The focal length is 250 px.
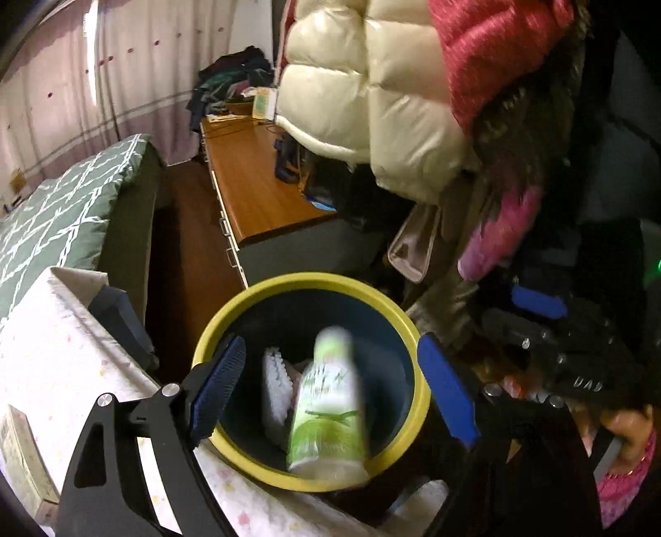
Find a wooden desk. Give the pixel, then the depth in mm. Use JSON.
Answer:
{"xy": [256, 194], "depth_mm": 682}

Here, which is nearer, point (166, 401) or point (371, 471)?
point (166, 401)

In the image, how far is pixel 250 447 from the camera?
20.8 centimetres

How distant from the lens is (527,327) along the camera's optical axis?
122 millimetres

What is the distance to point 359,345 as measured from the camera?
13.44 inches

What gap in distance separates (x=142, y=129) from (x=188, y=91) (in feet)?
1.992

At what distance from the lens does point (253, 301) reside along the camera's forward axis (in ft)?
0.942

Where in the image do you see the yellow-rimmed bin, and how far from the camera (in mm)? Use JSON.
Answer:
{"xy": [422, 397], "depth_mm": 207}

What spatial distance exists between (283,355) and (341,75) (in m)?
0.395

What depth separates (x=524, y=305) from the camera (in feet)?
0.612

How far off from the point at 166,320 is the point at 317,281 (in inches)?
44.60

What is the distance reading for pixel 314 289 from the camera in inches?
12.23

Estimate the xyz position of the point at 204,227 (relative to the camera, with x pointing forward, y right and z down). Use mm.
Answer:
(1570, -843, -304)

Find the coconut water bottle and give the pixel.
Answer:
(326,409)

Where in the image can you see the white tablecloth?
(54,364)

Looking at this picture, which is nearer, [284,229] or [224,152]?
[284,229]

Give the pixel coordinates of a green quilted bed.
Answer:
[62, 211]

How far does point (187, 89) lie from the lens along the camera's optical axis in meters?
1.762

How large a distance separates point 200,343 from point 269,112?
4.748ft

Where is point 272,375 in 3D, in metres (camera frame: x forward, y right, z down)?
(0.285, -0.067, 0.125)

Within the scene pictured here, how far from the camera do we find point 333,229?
0.647m

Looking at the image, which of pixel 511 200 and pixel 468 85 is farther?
pixel 511 200
